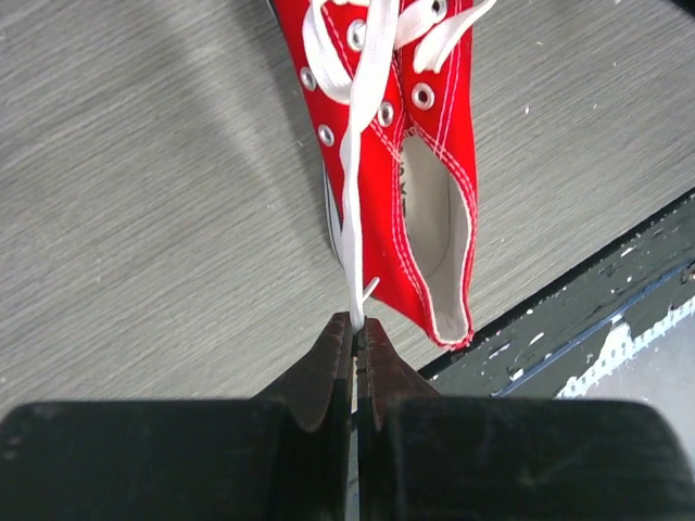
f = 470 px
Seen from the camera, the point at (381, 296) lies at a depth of 21.6 cm.
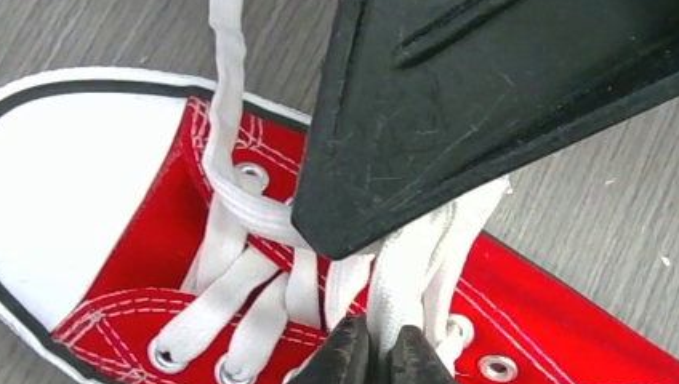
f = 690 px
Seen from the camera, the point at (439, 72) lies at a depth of 10.9 cm.
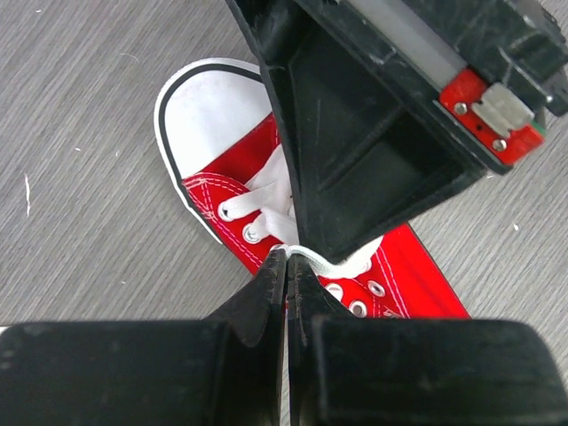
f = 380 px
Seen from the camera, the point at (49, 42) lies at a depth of 23.6 cm.
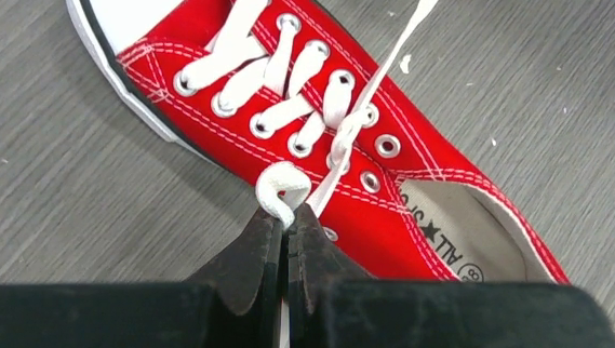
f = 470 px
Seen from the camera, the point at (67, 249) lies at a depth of 19.8 cm.
